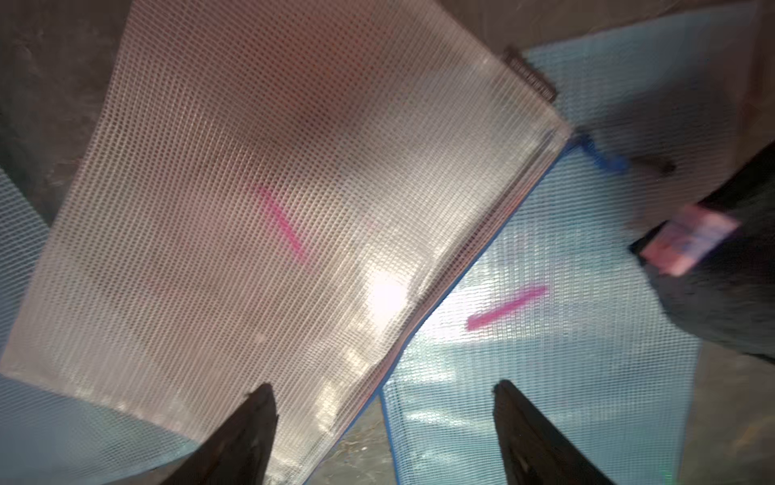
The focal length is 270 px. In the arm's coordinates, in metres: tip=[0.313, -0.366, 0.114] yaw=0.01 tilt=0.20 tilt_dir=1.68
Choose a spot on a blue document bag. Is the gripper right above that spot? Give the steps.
Blue document bag: at (545, 357)
Spot straight below the gripper: (387, 278)
Error right in the picture ≈ 0.118 m
Error up in the picture ≈ -0.060 m
Picture right, in the arm's axes = (cos(yaw), sin(yaw)) = (cos(0.01), sin(0.01)) = (1.000, 0.010)
Picture up, in the arm's axes = (-sin(yaw), cos(yaw)) = (-0.010, 1.000)
Move = error right * picture right + error up * picture up = 0.118 * (1.000, 0.010) + (-0.060) * (-0.010, 1.000) = (0.119, -0.059) m
New position = tip + move = (0.313, -0.366) + (0.119, -0.059) = (0.432, -0.425) m
Length of the move = sqrt(0.119^2 + (-0.059)^2) = 0.133 m
Lined up (within 0.02 m)? 0.133 >= 0.02, so no
